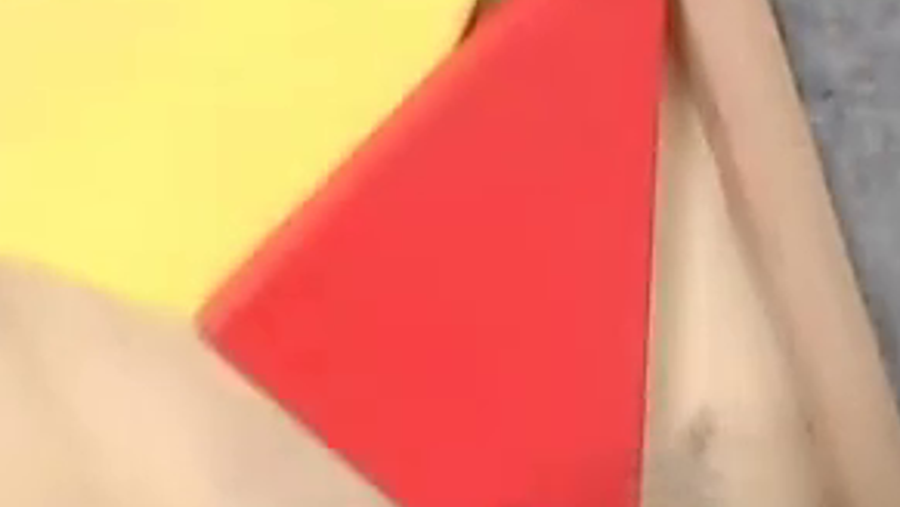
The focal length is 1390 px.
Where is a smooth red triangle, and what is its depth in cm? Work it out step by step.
Pixel: (487, 289)
Edges: (245, 260), (653, 282)
Apparent size = √((653 − 245)² + (282 − 260)²) = 409 px
Actual size ≈ 4.6 cm
Distance = focal length × actual size ÷ apparent size = 1390 × 4.6 ÷ 409 = 15.6 cm
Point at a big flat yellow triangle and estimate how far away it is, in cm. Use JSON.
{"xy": [159, 69], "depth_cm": 14.4}
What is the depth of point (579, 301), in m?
0.161
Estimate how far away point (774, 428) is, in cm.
17.9
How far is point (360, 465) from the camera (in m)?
0.156
